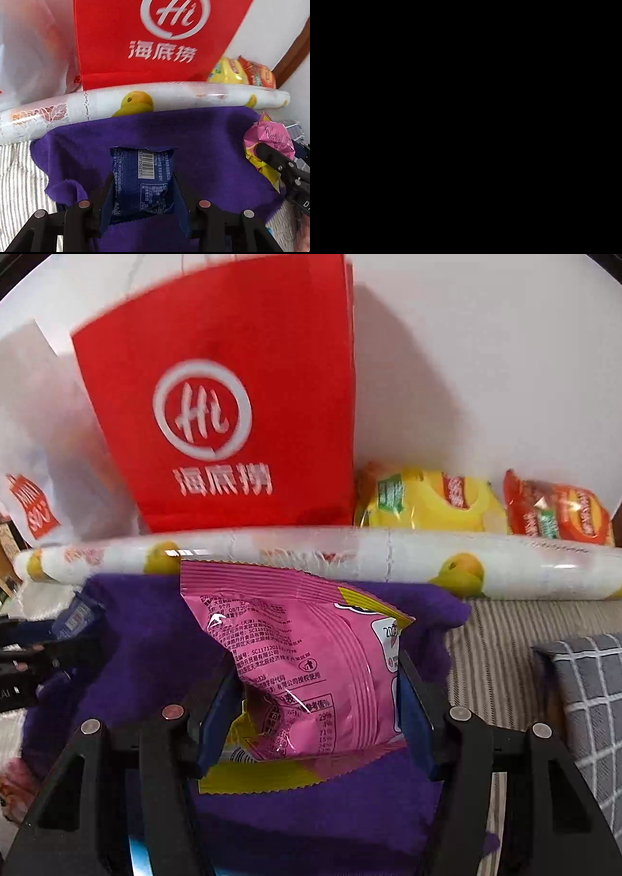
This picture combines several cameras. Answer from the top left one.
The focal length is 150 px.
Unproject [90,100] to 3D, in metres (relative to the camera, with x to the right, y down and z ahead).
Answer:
(-0.073, -0.030, 0.161)

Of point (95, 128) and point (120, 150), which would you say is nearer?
point (120, 150)

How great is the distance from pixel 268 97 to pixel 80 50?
40.6 centimetres

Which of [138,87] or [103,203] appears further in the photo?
[138,87]

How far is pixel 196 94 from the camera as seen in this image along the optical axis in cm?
21.3

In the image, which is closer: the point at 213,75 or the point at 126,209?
the point at 126,209

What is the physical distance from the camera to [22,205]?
0.120 meters

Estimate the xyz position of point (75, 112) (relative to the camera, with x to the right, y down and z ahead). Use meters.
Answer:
(-0.090, -0.016, 0.156)

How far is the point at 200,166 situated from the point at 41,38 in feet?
0.891

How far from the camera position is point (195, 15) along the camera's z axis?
14.8 cm

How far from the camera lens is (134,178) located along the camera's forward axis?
10.0 centimetres

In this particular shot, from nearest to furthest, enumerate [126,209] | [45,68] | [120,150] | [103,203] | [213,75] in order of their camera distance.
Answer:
[103,203] → [126,209] → [120,150] → [45,68] → [213,75]

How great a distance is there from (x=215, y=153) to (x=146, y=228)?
5.95 inches

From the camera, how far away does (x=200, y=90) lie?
0.216 m

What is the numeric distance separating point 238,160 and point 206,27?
0.712 ft

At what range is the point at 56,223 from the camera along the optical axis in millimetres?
54

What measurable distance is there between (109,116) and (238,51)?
417mm

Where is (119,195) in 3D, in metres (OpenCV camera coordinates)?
(-0.024, 0.047, 0.093)

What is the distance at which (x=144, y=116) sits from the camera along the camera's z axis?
0.635 ft

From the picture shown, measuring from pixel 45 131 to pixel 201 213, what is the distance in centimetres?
17.7

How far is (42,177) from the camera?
0.150 metres

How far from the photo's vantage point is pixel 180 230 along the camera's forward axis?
0.157 m

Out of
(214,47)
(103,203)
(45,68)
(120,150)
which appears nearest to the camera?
(103,203)
